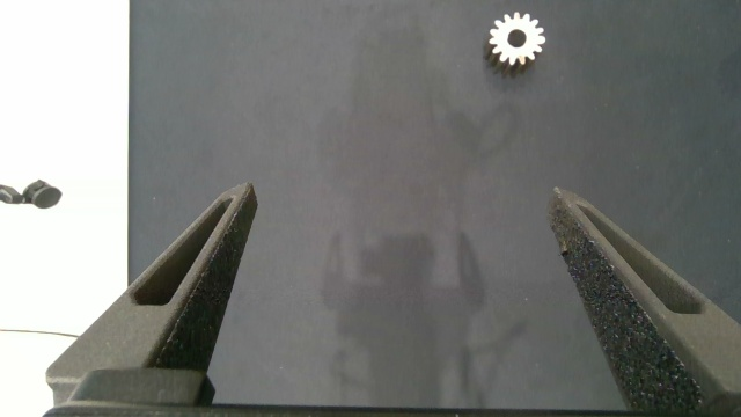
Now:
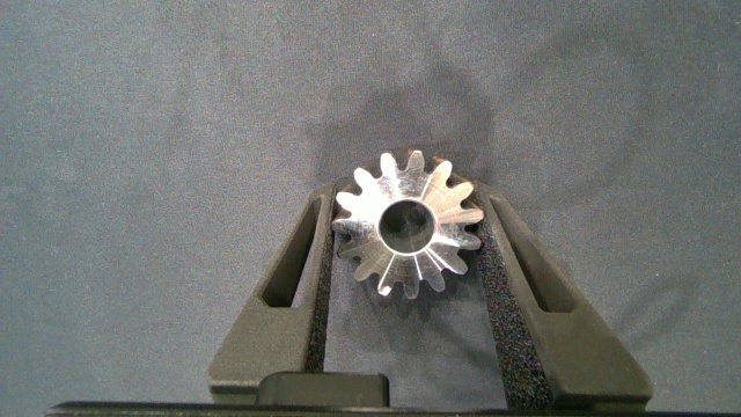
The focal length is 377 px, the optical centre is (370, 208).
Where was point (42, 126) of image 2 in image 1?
out of view
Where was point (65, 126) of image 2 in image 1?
out of view
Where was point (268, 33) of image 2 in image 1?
out of view
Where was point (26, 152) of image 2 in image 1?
out of view
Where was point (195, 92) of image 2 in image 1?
out of view
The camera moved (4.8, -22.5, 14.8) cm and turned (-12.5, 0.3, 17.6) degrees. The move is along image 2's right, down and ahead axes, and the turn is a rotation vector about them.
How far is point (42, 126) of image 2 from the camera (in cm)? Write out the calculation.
Same point in image 1: out of view, so can't triangulate
Estimated depth ≈ 13.2 cm
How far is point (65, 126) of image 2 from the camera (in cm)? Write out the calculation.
Same point in image 1: out of view, so can't triangulate
Estimated depth ≈ 13.1 cm
